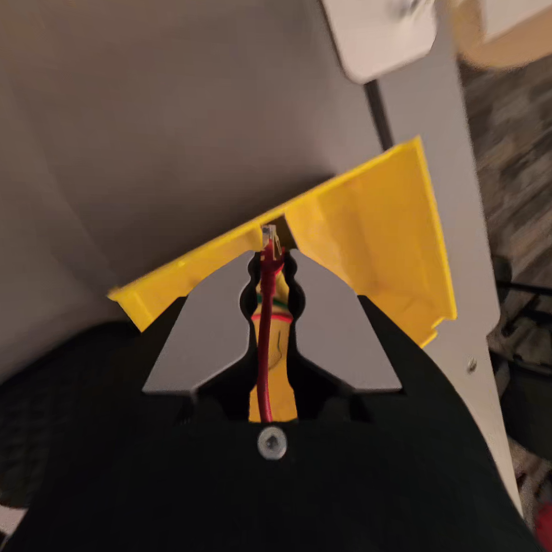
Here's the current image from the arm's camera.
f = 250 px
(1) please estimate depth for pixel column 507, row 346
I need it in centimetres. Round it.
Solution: 197
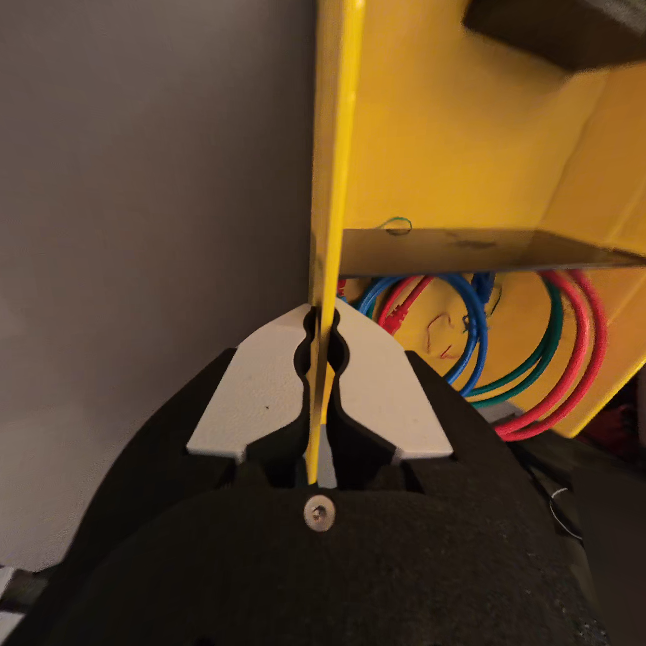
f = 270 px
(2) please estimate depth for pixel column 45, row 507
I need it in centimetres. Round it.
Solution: 28
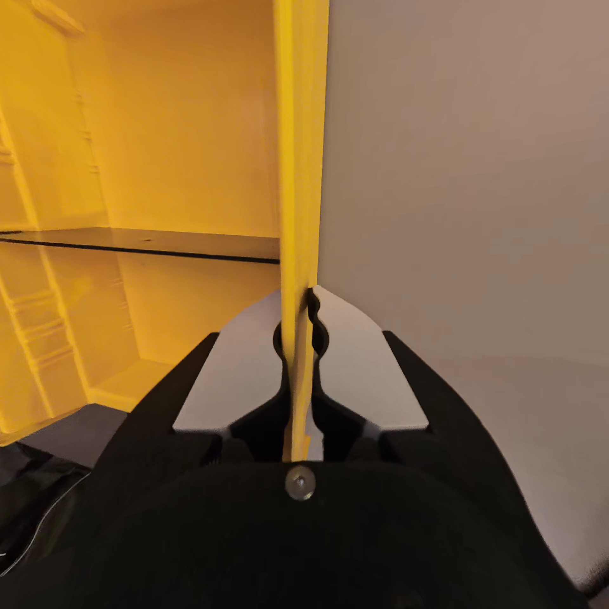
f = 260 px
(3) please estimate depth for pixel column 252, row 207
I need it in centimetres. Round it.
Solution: 18
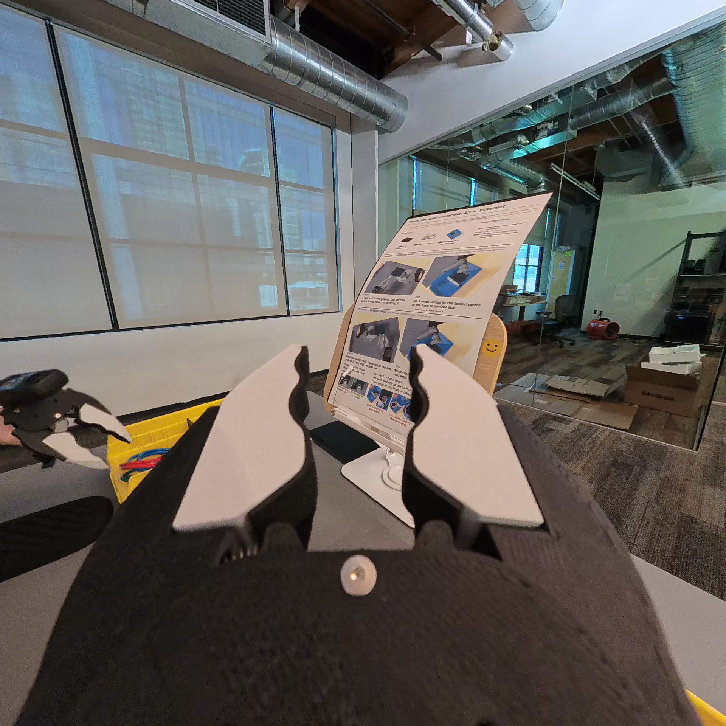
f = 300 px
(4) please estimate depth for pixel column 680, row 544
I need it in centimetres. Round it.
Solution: 128
